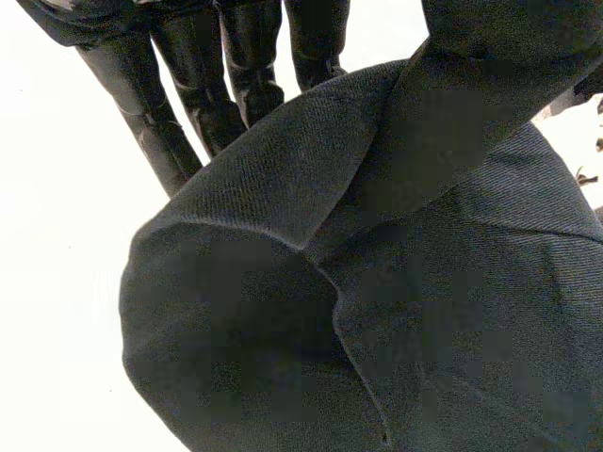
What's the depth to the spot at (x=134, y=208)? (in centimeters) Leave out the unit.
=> 61.0
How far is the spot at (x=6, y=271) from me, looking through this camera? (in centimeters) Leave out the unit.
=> 51.1
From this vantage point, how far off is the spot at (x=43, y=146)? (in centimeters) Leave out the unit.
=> 55.1
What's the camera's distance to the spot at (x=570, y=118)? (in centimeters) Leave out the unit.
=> 61.9
